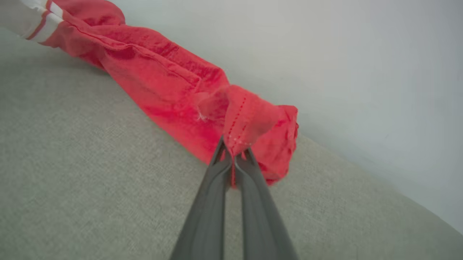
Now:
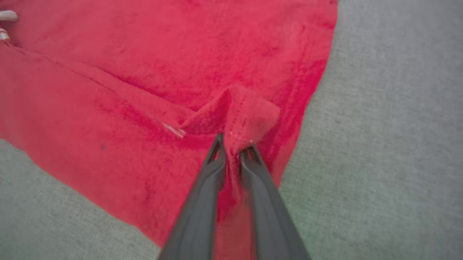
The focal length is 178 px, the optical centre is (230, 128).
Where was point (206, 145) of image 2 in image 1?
moved
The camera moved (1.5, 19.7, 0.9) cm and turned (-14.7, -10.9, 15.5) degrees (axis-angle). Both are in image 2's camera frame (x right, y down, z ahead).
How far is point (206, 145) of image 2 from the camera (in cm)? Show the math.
In image 1: it moved, so can't triangulate
Depth by eye ≈ 11.9 cm
